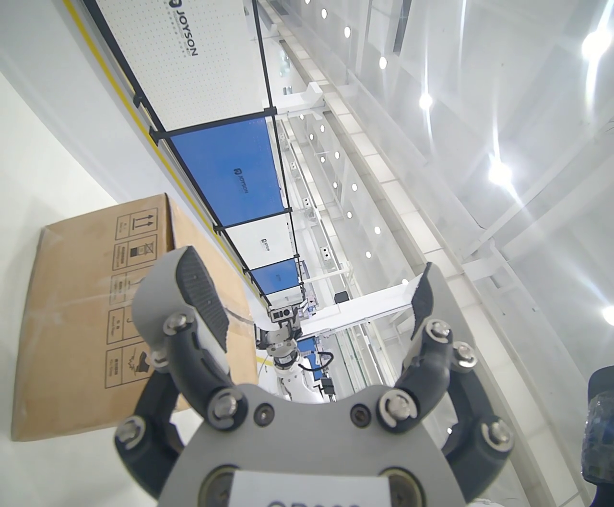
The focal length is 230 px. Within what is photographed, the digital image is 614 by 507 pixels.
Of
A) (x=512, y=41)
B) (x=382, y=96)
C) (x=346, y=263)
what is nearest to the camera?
(x=512, y=41)

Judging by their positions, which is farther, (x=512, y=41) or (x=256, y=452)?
(x=512, y=41)

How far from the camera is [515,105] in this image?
12.723 feet

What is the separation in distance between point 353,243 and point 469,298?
4.115 metres

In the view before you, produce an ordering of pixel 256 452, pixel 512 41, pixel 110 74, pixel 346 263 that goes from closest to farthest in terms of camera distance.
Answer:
1. pixel 256 452
2. pixel 110 74
3. pixel 512 41
4. pixel 346 263

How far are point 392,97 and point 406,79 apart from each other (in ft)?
2.061

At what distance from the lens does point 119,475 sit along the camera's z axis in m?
0.267

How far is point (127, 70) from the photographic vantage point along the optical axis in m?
1.626

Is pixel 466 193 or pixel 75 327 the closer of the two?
pixel 75 327

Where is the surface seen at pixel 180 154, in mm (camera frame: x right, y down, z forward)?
(-1360, -1018, 2300)

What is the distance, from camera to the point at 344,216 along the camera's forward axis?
29.573 ft

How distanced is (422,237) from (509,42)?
4.338 m

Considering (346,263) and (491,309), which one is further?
(346,263)

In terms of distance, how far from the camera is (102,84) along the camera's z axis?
1.435 metres

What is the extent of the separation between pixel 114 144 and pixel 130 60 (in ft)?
2.352

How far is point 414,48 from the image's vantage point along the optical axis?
5253 mm

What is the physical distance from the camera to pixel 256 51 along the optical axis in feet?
5.745

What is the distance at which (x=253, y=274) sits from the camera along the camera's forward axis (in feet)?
15.238

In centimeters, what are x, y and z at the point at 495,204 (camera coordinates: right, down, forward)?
(396.6, -107.5, 482.8)

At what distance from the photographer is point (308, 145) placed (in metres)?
9.515

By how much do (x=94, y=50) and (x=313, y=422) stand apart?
7.962 feet

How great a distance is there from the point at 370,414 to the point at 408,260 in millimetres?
7353

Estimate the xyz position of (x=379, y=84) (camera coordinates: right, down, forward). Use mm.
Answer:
(1964, -5014, 6608)
